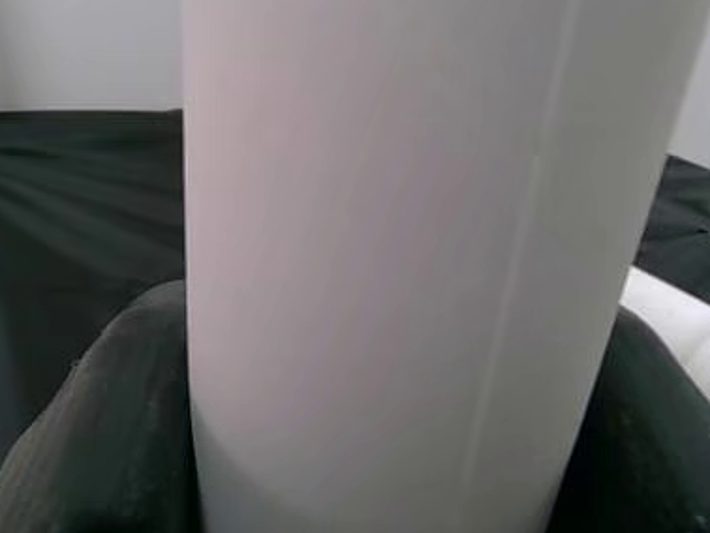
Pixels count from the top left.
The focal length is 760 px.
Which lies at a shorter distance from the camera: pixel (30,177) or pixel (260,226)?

pixel (260,226)

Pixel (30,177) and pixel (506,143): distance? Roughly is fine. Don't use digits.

five hundred eleven millimetres

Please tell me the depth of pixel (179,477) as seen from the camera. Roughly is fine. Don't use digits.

sixty-four millimetres

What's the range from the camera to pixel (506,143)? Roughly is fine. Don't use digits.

fifty-three millimetres

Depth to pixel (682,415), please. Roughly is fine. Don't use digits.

sixty-five millimetres

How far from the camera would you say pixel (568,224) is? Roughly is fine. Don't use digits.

fifty-six millimetres

